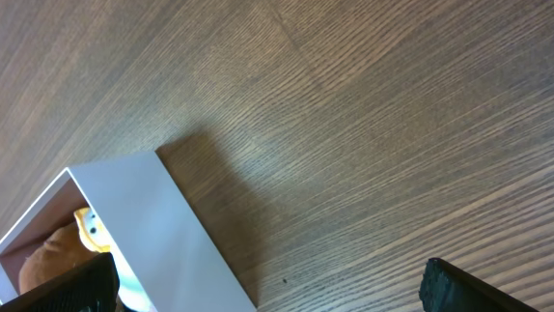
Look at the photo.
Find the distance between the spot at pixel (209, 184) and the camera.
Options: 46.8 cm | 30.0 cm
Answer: 30.0 cm
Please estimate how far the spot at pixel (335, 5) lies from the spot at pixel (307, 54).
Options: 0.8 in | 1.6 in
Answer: 1.6 in
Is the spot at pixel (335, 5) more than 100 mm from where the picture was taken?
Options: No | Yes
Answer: Yes
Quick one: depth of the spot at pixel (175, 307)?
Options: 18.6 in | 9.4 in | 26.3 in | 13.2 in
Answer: 9.4 in
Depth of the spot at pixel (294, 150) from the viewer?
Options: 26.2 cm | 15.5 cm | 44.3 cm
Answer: 26.2 cm
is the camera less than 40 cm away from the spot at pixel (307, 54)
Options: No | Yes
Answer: Yes
